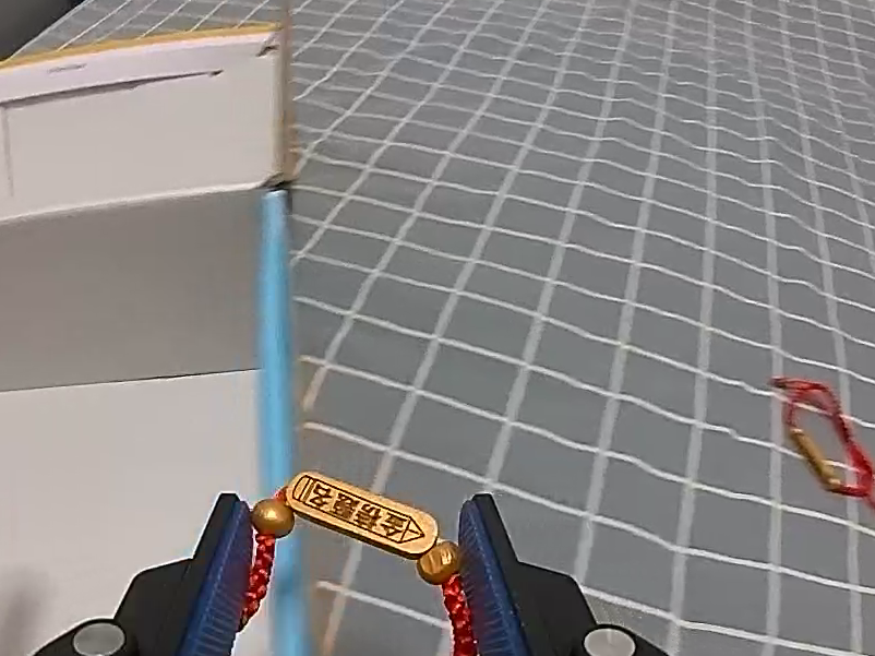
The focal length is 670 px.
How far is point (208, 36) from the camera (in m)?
0.45
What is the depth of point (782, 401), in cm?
32.6
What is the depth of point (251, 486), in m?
0.31
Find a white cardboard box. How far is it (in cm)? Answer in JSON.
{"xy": [26, 262], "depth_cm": 27.4}
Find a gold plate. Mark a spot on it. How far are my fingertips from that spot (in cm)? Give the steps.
Where the fingertips would meet: pixel (367, 535), depth ≈ 12.9 cm
Gold plate: pixel (396, 527), depth ≈ 11.8 cm
Ahead = object depth - fingertip depth = 11.8 - 12.9 = -1.1 cm
Right of the fingertips ≈ 0.5 cm
Down from the fingertips ≈ -0.4 cm
Total distance = sqrt(ahead^2 + right^2 + down^2) = sqrt((-1.1)^2 + 0.5^2 + (-0.4)^2) = 1.3 cm
